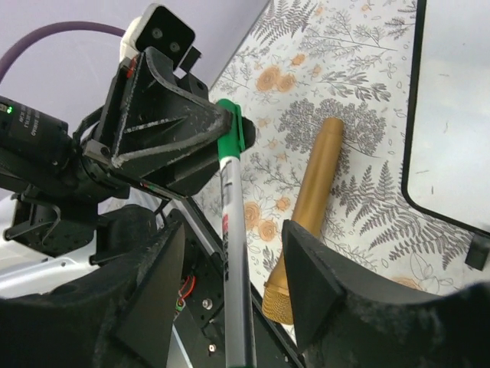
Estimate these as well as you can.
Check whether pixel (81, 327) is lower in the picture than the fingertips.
yes
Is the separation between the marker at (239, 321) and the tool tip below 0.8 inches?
no
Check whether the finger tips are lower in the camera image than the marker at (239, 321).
no
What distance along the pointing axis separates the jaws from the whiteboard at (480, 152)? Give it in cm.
roughly 8.5 centimeters
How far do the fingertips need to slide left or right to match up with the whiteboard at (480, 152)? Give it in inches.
right 6.9 inches
